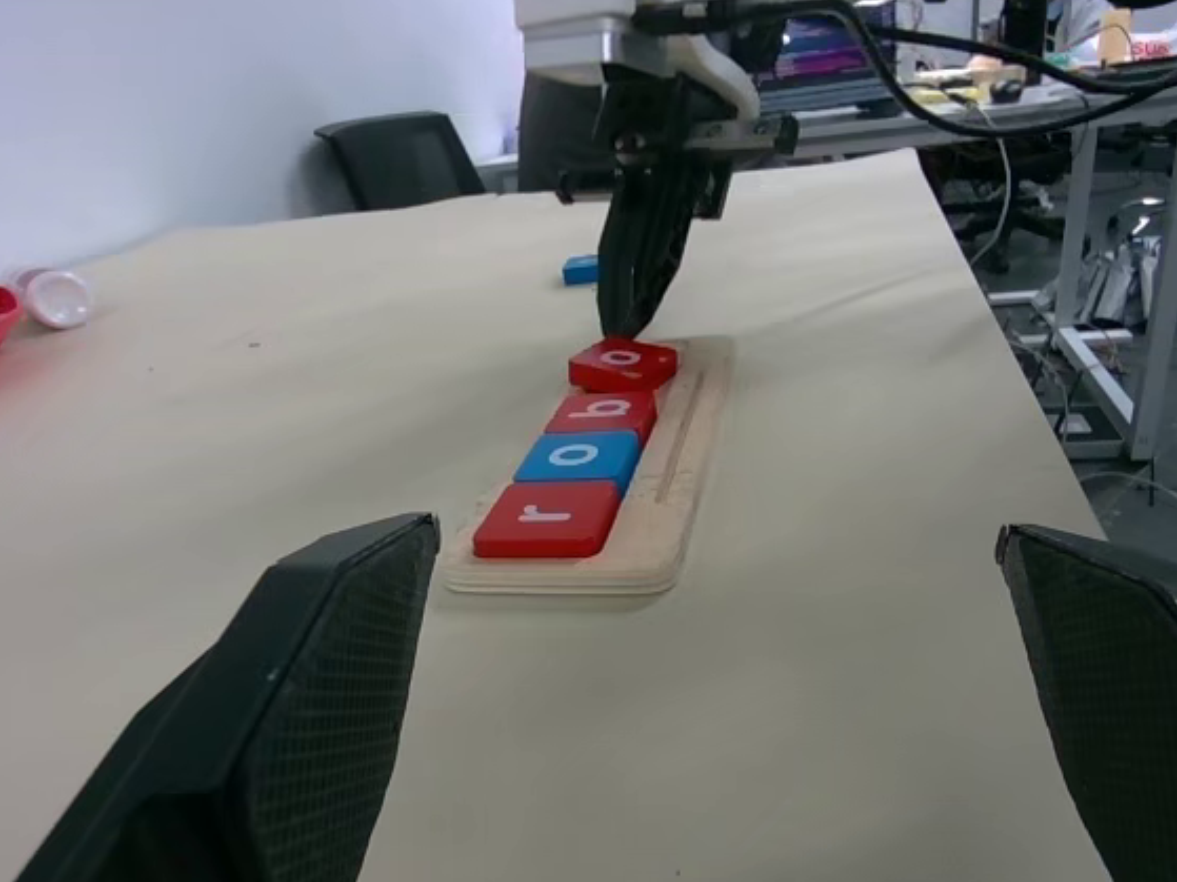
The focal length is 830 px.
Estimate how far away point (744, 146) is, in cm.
30.3
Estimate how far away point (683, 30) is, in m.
0.262
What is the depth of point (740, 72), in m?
0.310
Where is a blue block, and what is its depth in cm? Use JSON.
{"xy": [601, 453], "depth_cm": 22.9}
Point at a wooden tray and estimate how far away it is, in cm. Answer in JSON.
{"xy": [639, 563], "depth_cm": 18.8}
